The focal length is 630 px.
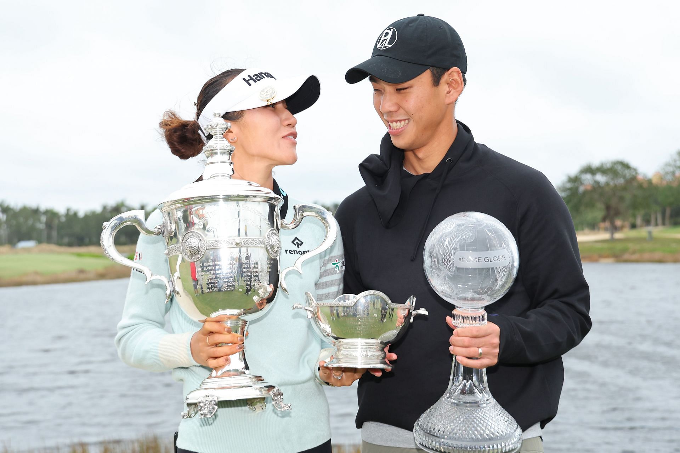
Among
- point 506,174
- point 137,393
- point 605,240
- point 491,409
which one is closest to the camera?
point 491,409

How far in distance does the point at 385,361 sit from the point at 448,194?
0.65 metres

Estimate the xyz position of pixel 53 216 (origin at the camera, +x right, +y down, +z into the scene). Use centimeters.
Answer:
(-3518, -124, 7712)

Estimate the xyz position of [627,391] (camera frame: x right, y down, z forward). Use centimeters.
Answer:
(903, 519, 1975)

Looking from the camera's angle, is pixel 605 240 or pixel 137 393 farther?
pixel 605 240

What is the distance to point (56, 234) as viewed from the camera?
70938 millimetres

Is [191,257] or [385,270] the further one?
[385,270]

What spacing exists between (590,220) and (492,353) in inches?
2224

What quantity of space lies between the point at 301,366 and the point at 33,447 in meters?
11.3

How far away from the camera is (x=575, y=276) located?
203cm

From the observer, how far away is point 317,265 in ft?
7.61

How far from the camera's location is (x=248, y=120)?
2287mm

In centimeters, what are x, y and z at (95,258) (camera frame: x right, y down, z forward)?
(-2390, 314, 6144)

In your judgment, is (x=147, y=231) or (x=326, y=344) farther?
(x=326, y=344)

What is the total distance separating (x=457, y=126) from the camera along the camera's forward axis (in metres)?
2.45

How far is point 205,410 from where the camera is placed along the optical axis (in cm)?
179

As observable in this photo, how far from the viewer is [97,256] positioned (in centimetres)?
6138

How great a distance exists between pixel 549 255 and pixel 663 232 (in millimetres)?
60433

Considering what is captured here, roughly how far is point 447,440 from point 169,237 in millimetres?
1011

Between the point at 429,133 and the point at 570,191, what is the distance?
58.3m

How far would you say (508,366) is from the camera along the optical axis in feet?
7.00

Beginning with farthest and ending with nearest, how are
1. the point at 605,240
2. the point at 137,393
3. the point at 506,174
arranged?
1. the point at 605,240
2. the point at 137,393
3. the point at 506,174

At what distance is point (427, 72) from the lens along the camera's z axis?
2250mm
